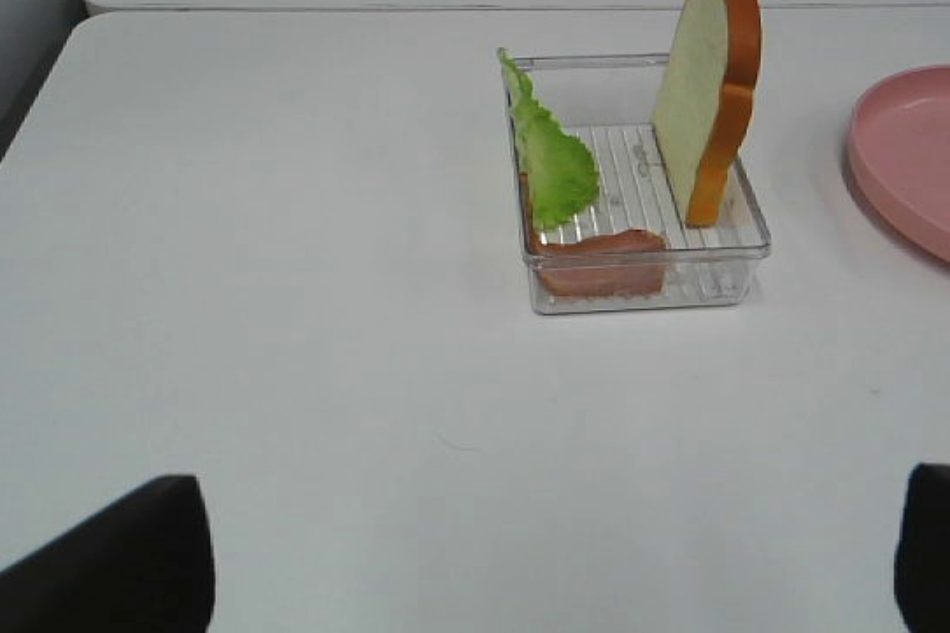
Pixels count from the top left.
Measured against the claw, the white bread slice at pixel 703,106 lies right.
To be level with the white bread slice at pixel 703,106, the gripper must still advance 0.394 m.
